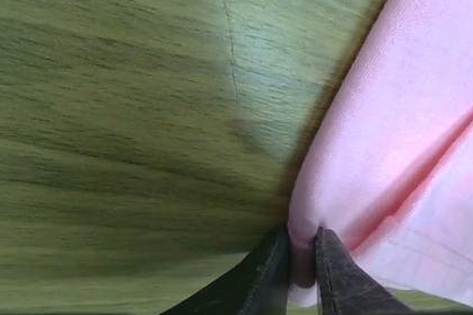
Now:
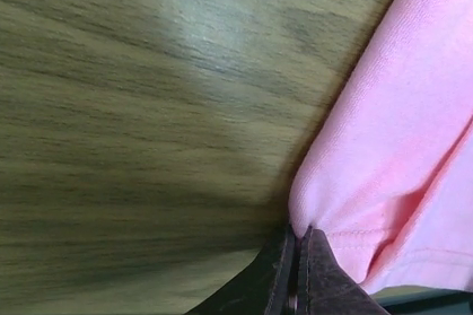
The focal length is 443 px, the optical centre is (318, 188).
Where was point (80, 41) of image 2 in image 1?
[48, 155]
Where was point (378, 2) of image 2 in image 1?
[322, 108]
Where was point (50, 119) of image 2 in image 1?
[25, 213]
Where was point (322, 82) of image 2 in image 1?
[274, 174]
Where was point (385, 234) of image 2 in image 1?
hidden
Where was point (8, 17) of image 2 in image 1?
out of view
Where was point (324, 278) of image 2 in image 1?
on the gripper
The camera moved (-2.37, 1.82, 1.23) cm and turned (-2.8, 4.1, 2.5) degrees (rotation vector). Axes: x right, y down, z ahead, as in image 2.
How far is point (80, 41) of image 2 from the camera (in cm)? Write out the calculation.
Same point in image 1: (48, 155)
Lens distortion: small
With the camera's turn undone = (48, 155) rotated by (2.8, -4.1, -2.5) degrees = (-1, 144)
Shift in y = 144 - 41 = 103 px
Pixels from centre = 144 - 188 = -44 px
Depth = (focal length * move down - pixels from centre * move ahead) / shift = (443 * 1.82 - (-44) * 1.23) / 103 = (806.26 - (-54.12)) / 103 = 860.38 / 103 = 8.4 cm
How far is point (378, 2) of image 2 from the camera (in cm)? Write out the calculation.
Same point in image 1: (322, 108)
Lens distortion: small
With the camera's turn undone = (322, 108) rotated by (2.8, -4.1, -2.5) degrees = (286, 86)
Shift in x = 286 - 378 = -92 px
Pixels from centre = 286 - 318 = -32 px
Depth = (focal length * move right - pixels from centre * move ahead) / shift = (443 * (-2.37) - (-32) * 1.23) / (-92) = (-1049.91 - (-39.36)) / (-92) = -1010.55 / (-92) = 11.0 cm
